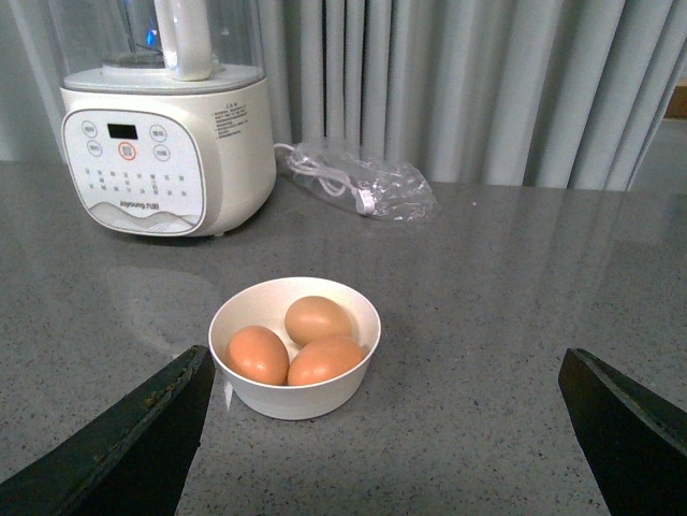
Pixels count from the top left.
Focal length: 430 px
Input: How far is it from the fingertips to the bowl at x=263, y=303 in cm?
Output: 25.5
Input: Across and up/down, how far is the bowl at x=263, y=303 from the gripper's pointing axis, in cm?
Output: left 7.4, down 13.1
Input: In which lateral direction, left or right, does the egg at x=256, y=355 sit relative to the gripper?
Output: left
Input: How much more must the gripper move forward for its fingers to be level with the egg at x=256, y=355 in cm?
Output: 13.9
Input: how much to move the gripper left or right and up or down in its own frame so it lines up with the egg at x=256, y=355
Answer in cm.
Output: left 6.7, down 12.5
